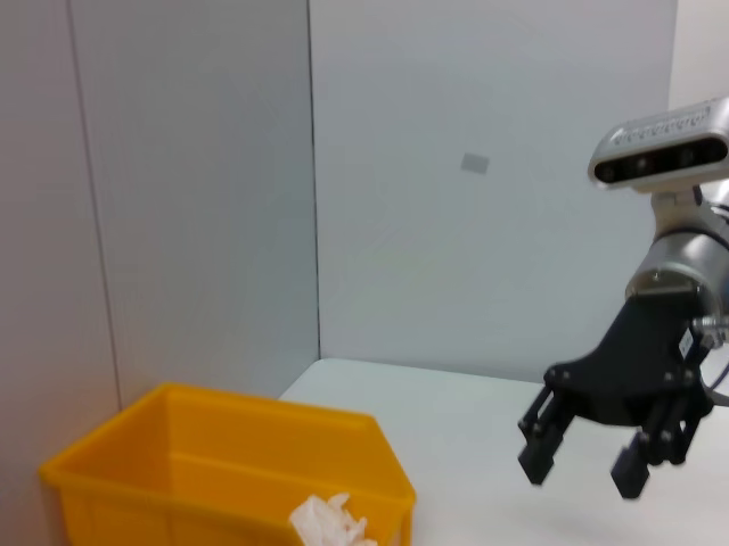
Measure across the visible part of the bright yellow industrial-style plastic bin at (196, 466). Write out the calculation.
True span ~ 24.0 cm
Opposite edges: (46, 465), (399, 465)
Apparent span = 399 - 46 = 353 px
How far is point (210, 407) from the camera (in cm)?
55.4
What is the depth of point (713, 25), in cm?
80.0
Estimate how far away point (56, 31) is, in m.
0.43
